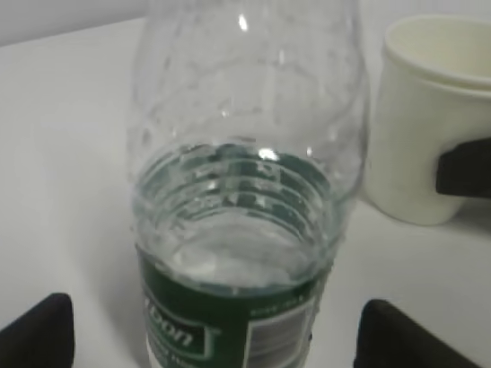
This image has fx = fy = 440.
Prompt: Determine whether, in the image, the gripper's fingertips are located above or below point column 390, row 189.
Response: Below

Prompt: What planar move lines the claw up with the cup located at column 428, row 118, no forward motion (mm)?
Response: Right by 91 millimetres, up by 37 millimetres

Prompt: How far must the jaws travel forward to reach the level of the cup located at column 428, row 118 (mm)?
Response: Around 93 millimetres

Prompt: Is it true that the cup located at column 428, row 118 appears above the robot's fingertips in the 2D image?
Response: Yes

